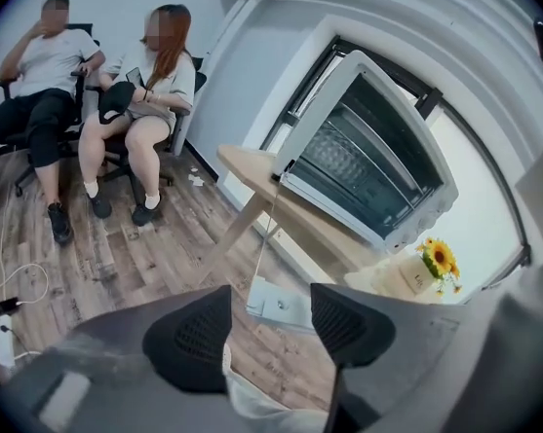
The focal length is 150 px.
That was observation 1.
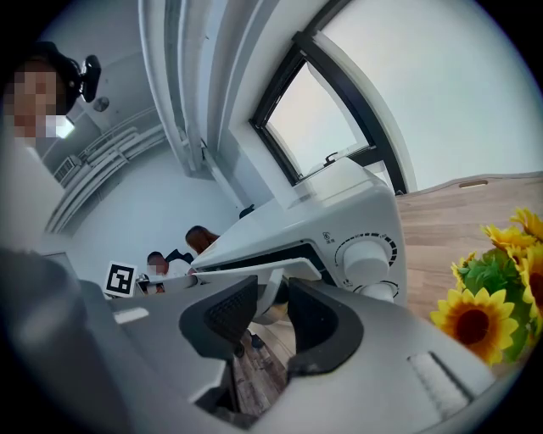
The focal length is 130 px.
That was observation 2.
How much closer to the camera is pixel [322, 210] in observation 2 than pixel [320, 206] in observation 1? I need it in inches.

6.7

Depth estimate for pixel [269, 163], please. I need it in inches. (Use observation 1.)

13.9

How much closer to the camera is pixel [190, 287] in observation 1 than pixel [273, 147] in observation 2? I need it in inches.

22.3

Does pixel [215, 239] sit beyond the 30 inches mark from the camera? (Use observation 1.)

Yes

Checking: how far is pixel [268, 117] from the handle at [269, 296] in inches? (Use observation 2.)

53.3

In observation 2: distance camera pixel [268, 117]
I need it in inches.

40.5

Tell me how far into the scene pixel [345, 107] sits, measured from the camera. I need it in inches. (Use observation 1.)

7.7

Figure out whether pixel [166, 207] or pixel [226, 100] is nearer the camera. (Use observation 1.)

pixel [166, 207]

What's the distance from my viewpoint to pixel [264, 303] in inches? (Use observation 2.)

3.9

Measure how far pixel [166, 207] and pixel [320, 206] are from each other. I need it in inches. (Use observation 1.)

41.8

